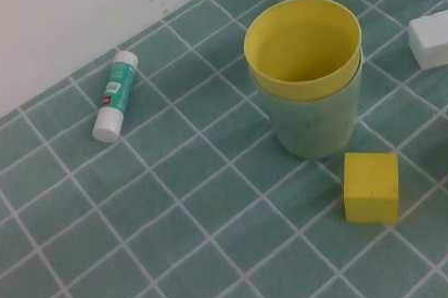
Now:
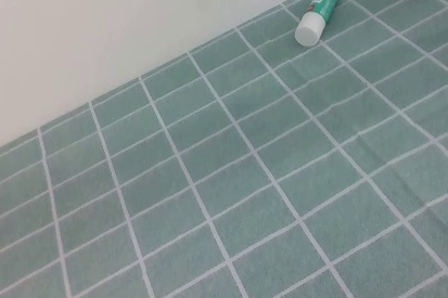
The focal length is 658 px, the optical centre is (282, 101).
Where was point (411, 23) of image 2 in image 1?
[211, 118]
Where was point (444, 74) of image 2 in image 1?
[246, 189]
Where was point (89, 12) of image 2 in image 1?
out of view
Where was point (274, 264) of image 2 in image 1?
out of view
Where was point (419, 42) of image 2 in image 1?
[220, 145]
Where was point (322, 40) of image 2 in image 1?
[122, 135]
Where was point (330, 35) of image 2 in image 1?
[129, 128]
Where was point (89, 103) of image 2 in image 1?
out of view
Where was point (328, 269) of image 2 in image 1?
out of view
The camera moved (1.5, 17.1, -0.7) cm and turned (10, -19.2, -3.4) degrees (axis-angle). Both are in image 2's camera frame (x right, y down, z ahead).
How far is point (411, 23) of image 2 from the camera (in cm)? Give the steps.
Same point in image 1: (211, 118)
Lens distortion: small
Without the rotation = (211, 118) rotated by (-10, 19.2, 3.4) degrees = (431, 240)
Disparity in y = 240 - 23 = 217 px
Pixels from centre = 240 - 101 = 139 px
Depth = (focal length * move down - pixels from centre * move ahead) / disparity = (658 * 17.1 - 139 * (-0.7)) / 217 = (11251.8 - (-97.3)) / 217 = 11349.1 / 217 = 52.3 cm
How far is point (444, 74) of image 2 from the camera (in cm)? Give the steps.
Same point in image 1: (246, 189)
Lens distortion: small
Without the rotation = (246, 189) rotated by (-10, 19.2, 3.4) degrees = (466, 321)
Disparity in y = 321 - 74 = 247 px
Pixels from centre = 321 - 101 = 220 px
Depth = (focal length * move down - pixels from centre * move ahead) / disparity = (658 * 17.1 - 220 * (-0.7)) / 247 = (11251.8 - (-154)) / 247 = 11405.8 / 247 = 46.2 cm
